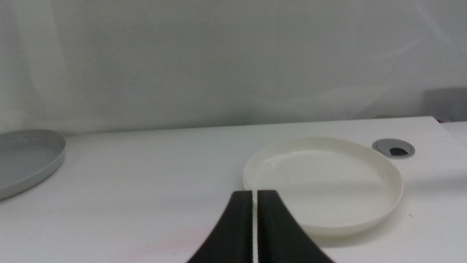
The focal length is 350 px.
| the round grey grommet lateral position vs fingertips (m) | 0.207 right |
